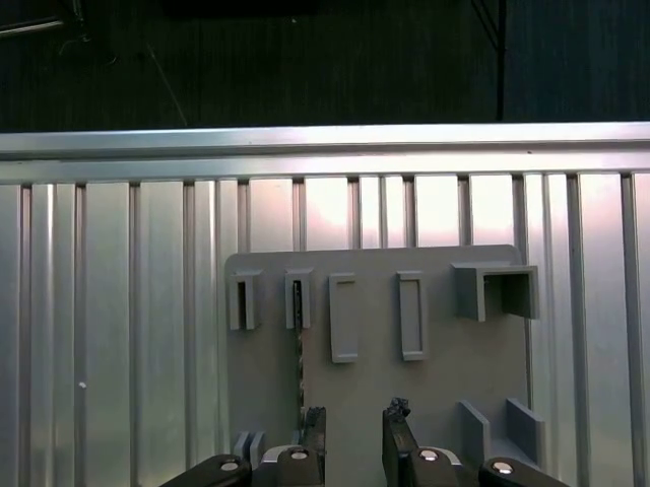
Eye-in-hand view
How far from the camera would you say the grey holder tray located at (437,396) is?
Roughly 27.8 centimeters from the viewpoint.
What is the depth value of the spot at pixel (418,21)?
111.4 centimeters or so.
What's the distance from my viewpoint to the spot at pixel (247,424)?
Its depth is about 27.8 centimeters.
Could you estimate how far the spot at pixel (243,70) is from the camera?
It's roughly 110.7 centimeters from the lens.
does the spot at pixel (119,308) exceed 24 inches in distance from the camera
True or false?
false
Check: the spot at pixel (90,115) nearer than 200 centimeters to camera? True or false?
true
